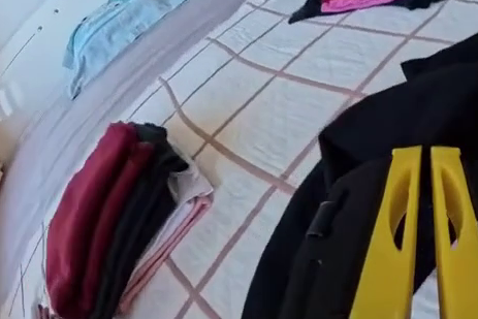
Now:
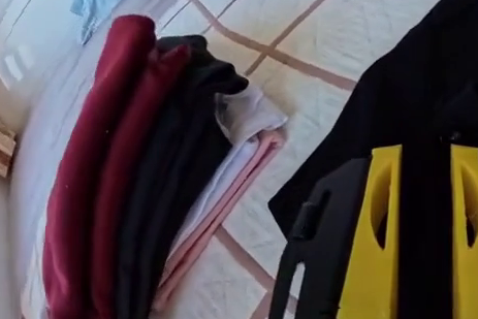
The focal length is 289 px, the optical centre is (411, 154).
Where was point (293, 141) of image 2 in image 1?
[216, 205]
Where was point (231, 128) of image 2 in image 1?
[178, 193]
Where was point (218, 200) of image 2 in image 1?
[167, 239]
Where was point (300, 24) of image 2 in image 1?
[233, 120]
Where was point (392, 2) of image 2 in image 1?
[292, 106]
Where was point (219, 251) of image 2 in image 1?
[166, 271]
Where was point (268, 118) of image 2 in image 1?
[201, 188]
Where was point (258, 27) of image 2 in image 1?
[206, 118]
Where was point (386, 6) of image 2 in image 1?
[286, 110]
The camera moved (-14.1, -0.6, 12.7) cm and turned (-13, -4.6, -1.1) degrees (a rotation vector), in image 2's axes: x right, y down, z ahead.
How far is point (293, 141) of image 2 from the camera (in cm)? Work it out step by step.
Match in image 1: (216, 205)
Lens distortion: too large to triangulate
Estimated depth ≈ 25.8 cm
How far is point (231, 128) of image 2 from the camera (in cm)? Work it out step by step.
Match in image 1: (178, 193)
Lens distortion: too large to triangulate
Estimated depth ≈ 22.6 cm
